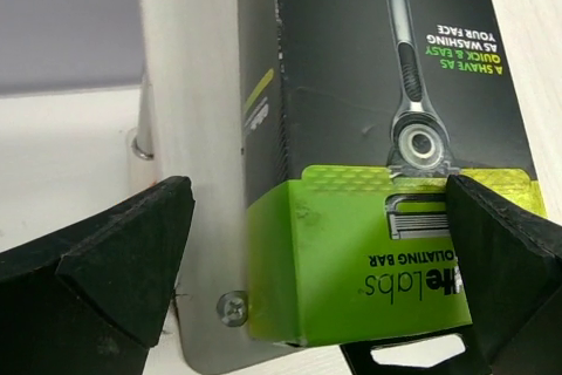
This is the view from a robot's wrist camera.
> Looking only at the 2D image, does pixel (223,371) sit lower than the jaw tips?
yes
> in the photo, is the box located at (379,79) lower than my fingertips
no
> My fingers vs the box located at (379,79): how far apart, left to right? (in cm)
2.1 cm to the right
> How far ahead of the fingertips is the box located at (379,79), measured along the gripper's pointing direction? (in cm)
2.9 cm
